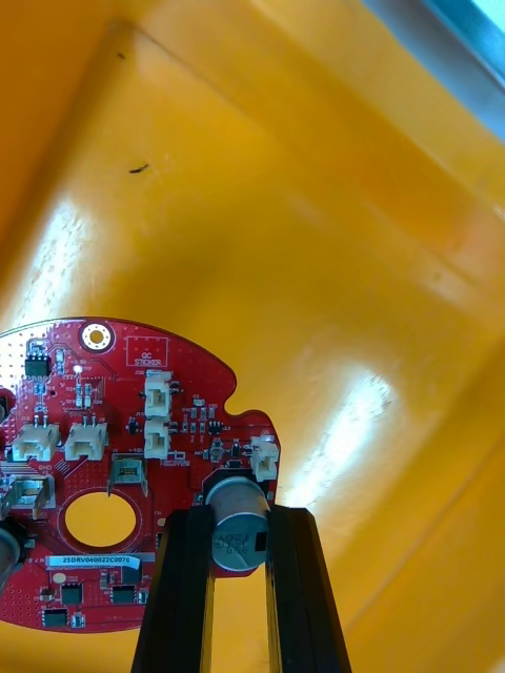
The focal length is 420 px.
checking depth order, the red circuit board located at <116, 422> or pixel <185, 319> nearer the camera? The red circuit board located at <116, 422>
checking depth order, pixel <327, 21> or pixel <404, 387> nearer the camera? Pixel <327, 21>
checking depth order, pixel <441, 235> or pixel <459, 441> nearer the camera? Pixel <441, 235>
checking depth order, pixel <133, 110> or pixel <358, 273> nearer the camera? Pixel <133, 110>
